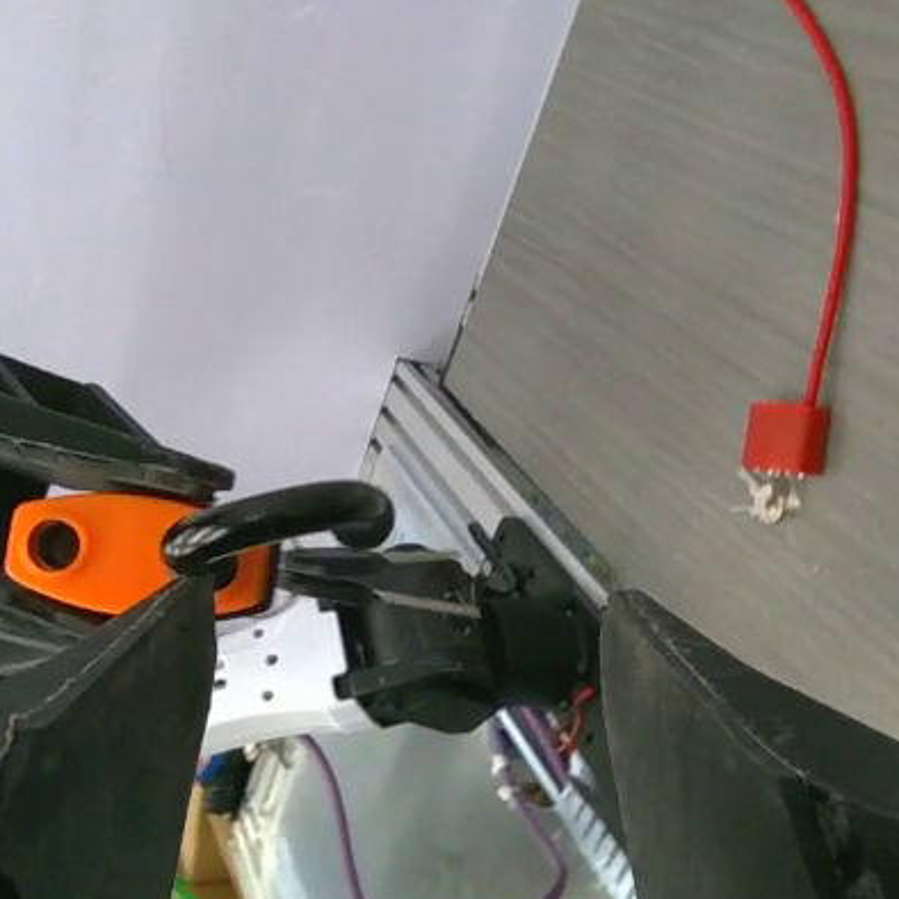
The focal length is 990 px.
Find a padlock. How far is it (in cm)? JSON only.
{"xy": [110, 555], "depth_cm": 16.5}
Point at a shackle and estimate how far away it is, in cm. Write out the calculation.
Pixel: (279, 521)
Endpoints: (166, 542), (391, 507)
Apparent span = sqrt((391 - 166)**2 + (542 - 507)**2) = 228 px
True span ~ 3.8 cm
Depth = focal length * true span / apparent span = 990 * 3.8 / 228 = 16.5 cm
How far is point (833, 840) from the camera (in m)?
0.07
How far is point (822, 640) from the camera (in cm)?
43.3
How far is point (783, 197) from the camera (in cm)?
46.8
